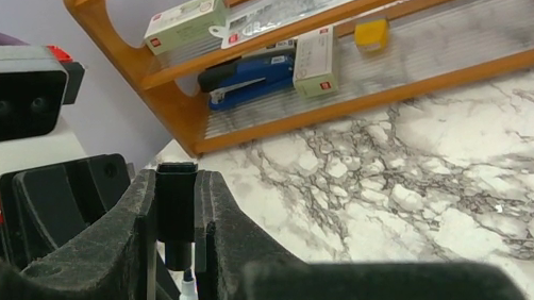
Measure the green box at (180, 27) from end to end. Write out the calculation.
Real size ≈ 12.0 cm
Opposite edges: (145, 42), (227, 9)
Size in pixels = √((227 - 145)² + (42 - 9)²) = 88 px
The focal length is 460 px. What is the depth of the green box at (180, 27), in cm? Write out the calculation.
Depth = focal length · real size / size in pixels = 460 · 12.0 / 88 = 62.7 cm
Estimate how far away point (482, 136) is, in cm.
48.4
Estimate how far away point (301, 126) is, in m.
0.613
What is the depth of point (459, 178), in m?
0.466
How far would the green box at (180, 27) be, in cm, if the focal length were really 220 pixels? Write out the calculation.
Depth = focal length · real size / size in pixels = 220 · 12.0 / 88 = 30.0 cm
